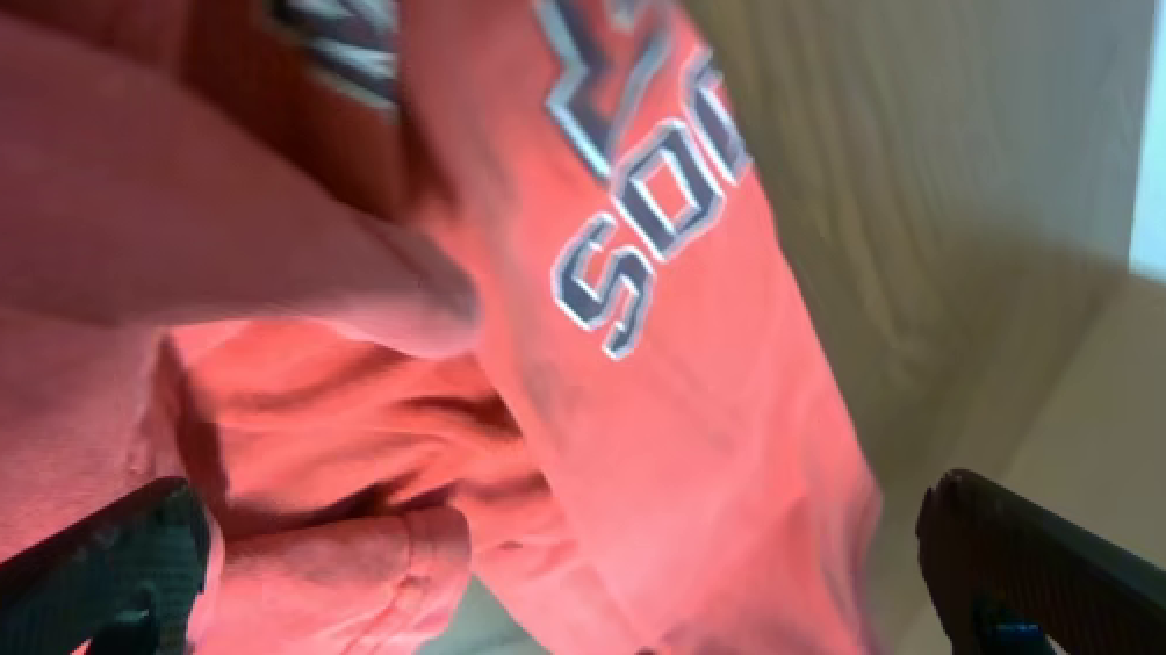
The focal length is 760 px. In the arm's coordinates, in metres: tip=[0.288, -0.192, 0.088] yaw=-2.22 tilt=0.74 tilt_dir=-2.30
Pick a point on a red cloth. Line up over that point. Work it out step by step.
Red cloth: pixel (45, 219)
Spot straight below the gripper: (363, 338)
Gap right in the picture ~ -0.037 m
Gap up in the picture ~ 0.034 m
Picture right, in the arm's axes = (cos(yaw), sin(yaw)) = (cos(-2.22), sin(-2.22)) = (-0.605, -0.797)
Picture up, in the arm's axes = (-sin(yaw), cos(yaw)) = (0.797, -0.605)
Move = gap right * picture right + gap up * picture up = -0.037 * (-0.605, -0.797) + 0.034 * (0.797, -0.605) = (0.049, 0.009) m
Goal = tip + move = (0.288, -0.192) + (0.049, 0.009) = (0.337, -0.183) m
Length of the move = sqrt(0.049**2 + 0.009**2) = 0.050 m
Lined up already (within 0.02 m)? 0.050 >= 0.02, so no
